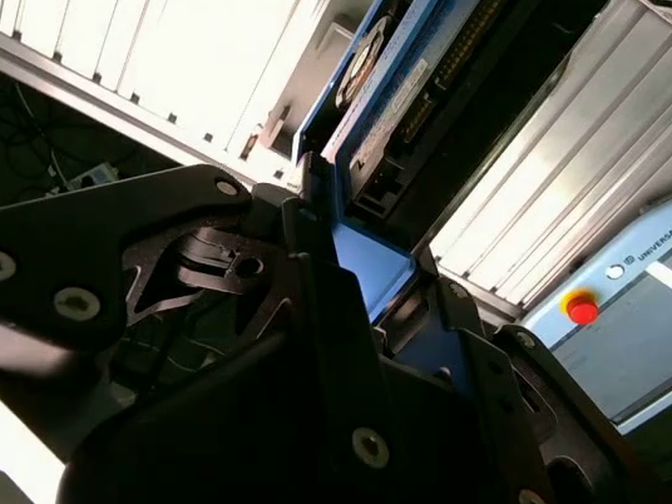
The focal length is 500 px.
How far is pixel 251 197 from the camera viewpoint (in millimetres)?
116

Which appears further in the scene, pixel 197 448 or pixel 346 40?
pixel 346 40

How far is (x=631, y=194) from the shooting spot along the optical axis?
0.517 metres

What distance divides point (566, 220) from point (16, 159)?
1.479 m

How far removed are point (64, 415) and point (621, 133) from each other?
1.772ft

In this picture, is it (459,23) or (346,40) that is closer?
(459,23)

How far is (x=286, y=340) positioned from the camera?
87 millimetres

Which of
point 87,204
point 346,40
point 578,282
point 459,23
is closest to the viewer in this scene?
point 87,204

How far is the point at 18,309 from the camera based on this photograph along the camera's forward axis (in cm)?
6.3

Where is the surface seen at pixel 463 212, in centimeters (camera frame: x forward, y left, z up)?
(53.3, -13.5, 4.2)

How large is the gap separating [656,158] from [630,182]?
0.103 feet

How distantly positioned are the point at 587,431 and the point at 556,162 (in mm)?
449

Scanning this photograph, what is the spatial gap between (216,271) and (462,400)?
5.7cm

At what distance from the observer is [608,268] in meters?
0.519

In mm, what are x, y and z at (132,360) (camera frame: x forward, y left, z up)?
(1774, 740, -394)

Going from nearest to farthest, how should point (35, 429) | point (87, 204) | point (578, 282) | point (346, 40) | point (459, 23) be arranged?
point (35, 429), point (87, 204), point (459, 23), point (346, 40), point (578, 282)

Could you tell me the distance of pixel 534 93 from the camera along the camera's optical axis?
0.119 m

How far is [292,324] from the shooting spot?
89 millimetres

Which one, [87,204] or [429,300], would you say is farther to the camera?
[429,300]

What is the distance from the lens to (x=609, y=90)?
0.463 metres

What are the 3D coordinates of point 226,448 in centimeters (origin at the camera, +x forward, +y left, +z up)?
(6.5, 1.4, -2.6)

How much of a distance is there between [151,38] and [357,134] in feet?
1.248

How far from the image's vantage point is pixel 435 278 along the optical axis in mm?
134
